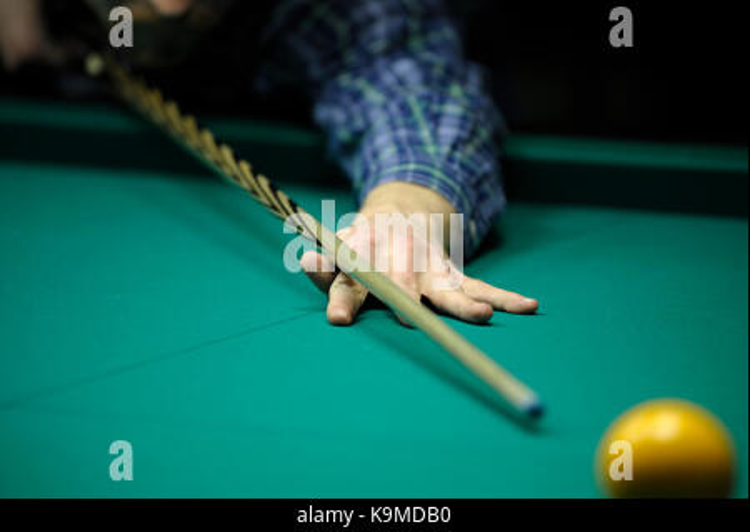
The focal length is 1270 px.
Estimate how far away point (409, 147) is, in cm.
114.0
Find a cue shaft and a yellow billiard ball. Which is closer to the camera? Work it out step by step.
Cue shaft: pixel (314, 232), depth ≈ 93.7 cm
Yellow billiard ball: pixel (665, 452), depth ≈ 66.3 cm
Depths: 66.3 < 93.7
Closer to the camera: yellow billiard ball
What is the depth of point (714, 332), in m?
0.865
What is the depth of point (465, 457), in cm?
71.0
